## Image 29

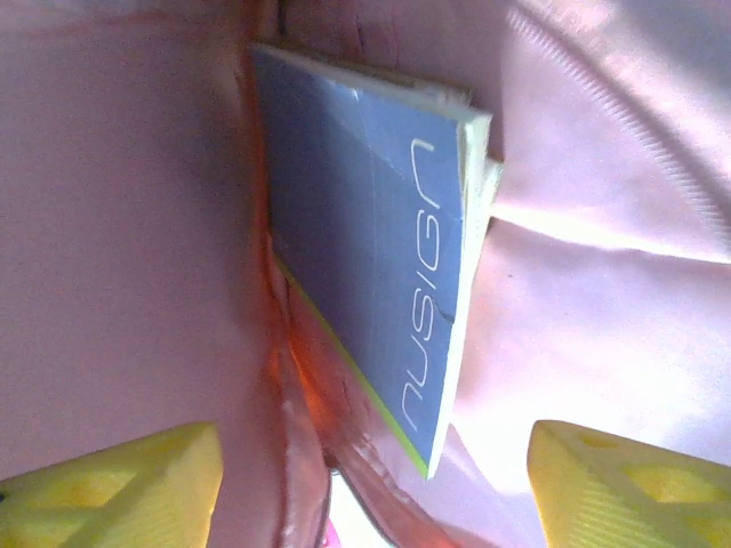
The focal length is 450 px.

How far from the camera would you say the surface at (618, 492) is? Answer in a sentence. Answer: It's 6.2 cm away.
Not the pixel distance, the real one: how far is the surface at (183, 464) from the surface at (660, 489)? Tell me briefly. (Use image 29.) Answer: ~8.0 cm
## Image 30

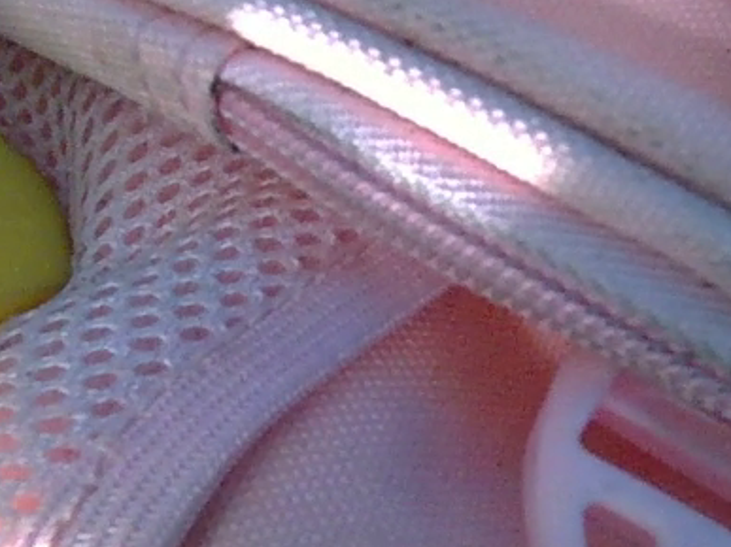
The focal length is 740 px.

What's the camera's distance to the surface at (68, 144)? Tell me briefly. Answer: Close to 7.5 cm.
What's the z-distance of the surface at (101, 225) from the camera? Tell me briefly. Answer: Around 7.1 cm.
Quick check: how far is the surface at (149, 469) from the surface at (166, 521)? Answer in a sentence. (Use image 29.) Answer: The distance is about 0.9 cm.
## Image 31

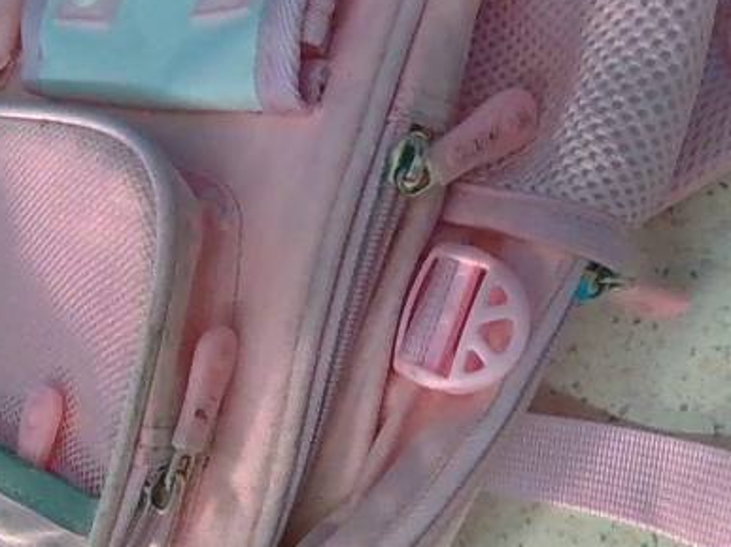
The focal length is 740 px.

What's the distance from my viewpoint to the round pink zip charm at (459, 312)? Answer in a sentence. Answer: It's about 16.4 cm away.
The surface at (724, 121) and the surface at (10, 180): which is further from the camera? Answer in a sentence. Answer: The surface at (10, 180) is the farther one.
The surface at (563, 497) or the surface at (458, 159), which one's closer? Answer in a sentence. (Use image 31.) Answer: The surface at (458, 159) is nearer the lens.
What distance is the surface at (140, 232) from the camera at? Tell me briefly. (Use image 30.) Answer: 7.0 cm or so.
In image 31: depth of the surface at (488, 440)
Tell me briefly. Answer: Roughly 15.6 cm.
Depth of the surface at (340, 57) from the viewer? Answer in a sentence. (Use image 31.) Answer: The camera is 17.7 cm from the surface at (340, 57).
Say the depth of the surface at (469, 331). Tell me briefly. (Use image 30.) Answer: 6.4 cm or so.
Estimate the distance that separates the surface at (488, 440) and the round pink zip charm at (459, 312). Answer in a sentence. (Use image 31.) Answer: I get 2.9 cm.
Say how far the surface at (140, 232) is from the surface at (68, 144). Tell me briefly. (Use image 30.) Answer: Roughly 1.3 cm.
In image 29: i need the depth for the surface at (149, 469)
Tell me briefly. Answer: Maybe 7.0 cm.
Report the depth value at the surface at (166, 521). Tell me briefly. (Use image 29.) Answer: Maybe 7.1 cm.
